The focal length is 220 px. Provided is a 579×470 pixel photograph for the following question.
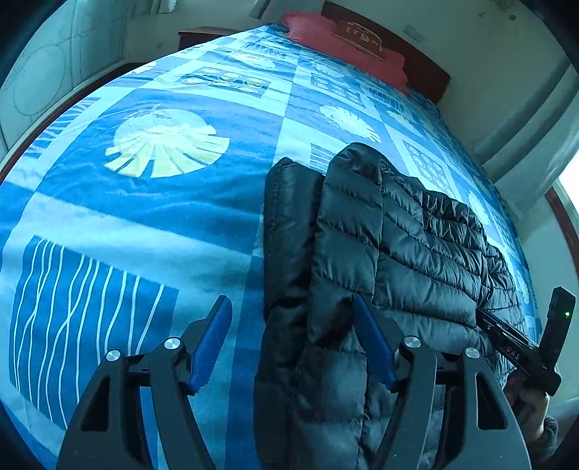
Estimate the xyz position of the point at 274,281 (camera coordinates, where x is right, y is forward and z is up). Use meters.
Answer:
(-0.010, 0.126, -0.023)

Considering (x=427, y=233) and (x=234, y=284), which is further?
(x=427, y=233)

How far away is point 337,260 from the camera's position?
128 millimetres

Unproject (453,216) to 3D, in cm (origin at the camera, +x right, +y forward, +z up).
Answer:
(20.5, 22.3, 3.1)

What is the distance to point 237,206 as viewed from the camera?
185mm

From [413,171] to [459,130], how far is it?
1306mm

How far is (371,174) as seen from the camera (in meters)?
0.188

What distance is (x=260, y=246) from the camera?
0.574ft

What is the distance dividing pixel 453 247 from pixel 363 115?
39.5 centimetres

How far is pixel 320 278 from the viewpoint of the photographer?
0.394ft

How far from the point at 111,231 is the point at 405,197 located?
0.881ft

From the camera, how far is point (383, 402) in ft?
0.310

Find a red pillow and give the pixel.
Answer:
(346,36)

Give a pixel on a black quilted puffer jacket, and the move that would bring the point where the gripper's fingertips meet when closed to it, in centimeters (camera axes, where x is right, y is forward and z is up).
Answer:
(391, 253), offset (7.4, 2.1, 2.6)

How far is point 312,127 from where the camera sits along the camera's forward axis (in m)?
0.308

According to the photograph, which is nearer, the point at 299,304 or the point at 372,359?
the point at 372,359

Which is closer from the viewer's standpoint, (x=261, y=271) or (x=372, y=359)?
(x=372, y=359)

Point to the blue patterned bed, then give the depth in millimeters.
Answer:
(163, 202), 159 millimeters

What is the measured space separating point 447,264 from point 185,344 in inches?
8.69

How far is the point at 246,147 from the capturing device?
0.226m
